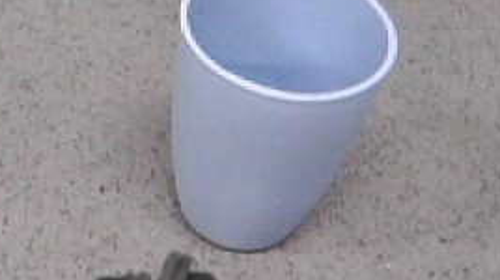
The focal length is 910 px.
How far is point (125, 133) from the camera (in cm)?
42.4
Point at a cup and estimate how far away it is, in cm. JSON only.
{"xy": [286, 53], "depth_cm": 38.0}
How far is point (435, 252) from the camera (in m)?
0.394
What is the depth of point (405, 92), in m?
0.464
